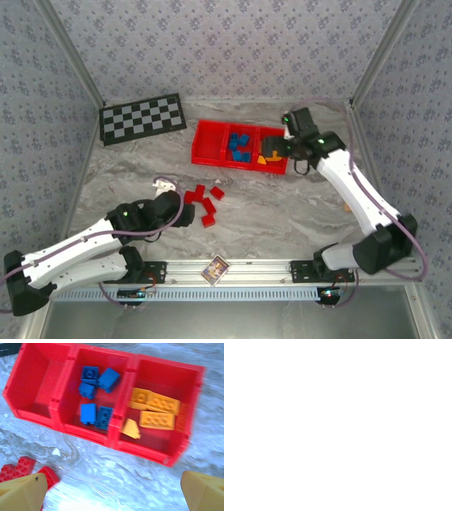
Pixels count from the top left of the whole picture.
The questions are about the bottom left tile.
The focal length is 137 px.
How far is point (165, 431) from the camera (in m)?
0.293
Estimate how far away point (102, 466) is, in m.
0.305
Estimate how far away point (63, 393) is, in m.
0.257
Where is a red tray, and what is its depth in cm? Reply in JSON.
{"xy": [35, 374], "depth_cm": 32.8}
